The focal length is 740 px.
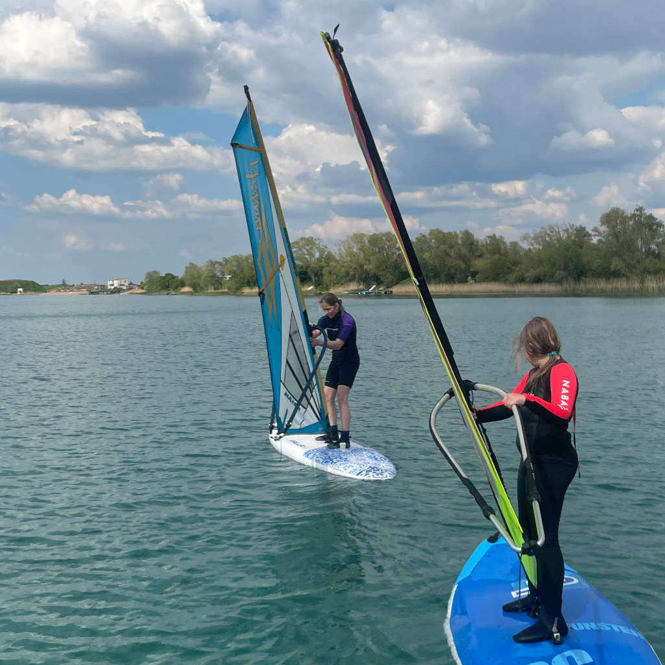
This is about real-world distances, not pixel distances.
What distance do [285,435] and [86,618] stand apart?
6.60m

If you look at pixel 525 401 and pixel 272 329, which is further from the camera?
pixel 272 329

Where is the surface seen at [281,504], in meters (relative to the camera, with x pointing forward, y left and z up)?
(10.45, 0.71, -2.36)

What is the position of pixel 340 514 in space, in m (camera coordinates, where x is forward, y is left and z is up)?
(9.97, -0.10, -2.38)

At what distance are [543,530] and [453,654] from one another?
1.46 meters

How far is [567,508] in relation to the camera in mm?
10085

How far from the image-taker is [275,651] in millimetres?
6474

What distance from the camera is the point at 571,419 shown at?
17.9 ft

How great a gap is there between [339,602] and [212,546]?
2.14m

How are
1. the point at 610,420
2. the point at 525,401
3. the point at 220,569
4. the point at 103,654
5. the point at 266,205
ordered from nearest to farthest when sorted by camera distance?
the point at 525,401
the point at 103,654
the point at 220,569
the point at 266,205
the point at 610,420

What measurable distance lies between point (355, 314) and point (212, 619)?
2540 inches

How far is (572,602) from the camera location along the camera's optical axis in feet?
20.4

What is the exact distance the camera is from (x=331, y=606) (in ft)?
23.8

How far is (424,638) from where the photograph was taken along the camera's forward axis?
257 inches

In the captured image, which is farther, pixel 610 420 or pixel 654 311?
pixel 654 311

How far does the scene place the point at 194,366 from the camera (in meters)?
27.5

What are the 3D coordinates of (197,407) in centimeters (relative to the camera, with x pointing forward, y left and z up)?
(1838, 333, -183)

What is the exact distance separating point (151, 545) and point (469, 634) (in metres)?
4.36

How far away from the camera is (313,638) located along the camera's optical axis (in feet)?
21.9

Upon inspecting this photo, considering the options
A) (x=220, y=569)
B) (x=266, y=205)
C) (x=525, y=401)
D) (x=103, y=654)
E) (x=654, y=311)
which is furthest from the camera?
(x=654, y=311)

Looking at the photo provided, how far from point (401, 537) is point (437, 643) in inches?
103

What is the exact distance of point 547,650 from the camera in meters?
5.51

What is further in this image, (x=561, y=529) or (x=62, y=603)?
(x=561, y=529)
